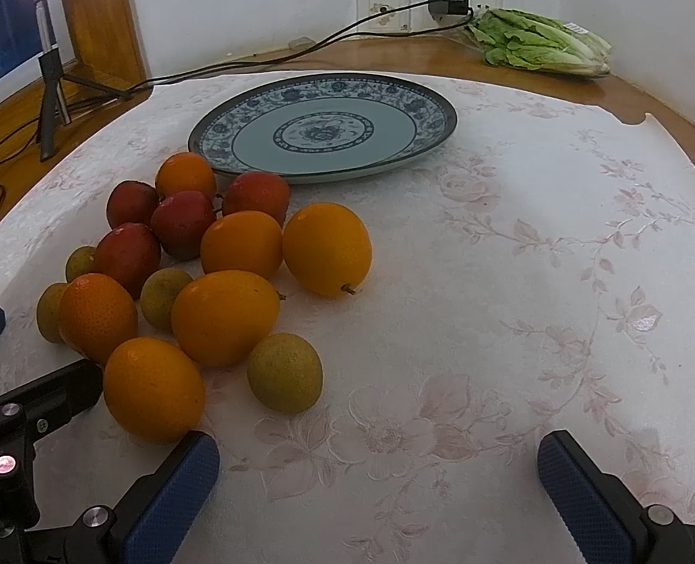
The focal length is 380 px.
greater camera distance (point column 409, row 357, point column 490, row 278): point column 490, row 278
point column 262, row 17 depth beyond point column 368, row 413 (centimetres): 35
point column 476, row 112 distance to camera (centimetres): 28
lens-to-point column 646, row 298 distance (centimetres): 14
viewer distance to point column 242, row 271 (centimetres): 13
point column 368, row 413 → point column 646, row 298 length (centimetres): 14
